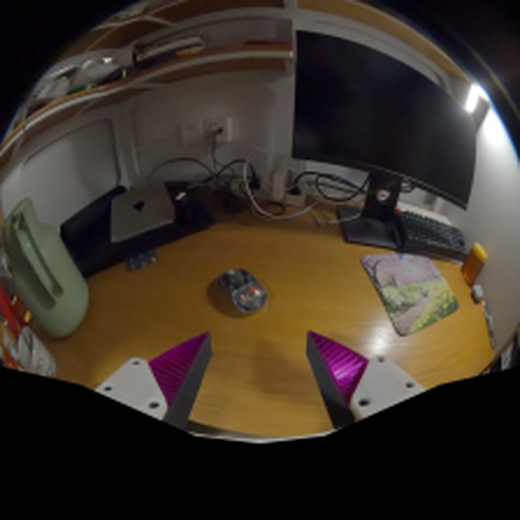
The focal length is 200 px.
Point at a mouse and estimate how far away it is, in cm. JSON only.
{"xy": [244, 289], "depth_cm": 32.3}
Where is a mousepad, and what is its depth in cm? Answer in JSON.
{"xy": [412, 289], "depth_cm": 35.4}
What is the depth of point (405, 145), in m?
0.298
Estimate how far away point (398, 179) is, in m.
0.354
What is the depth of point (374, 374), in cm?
8.1
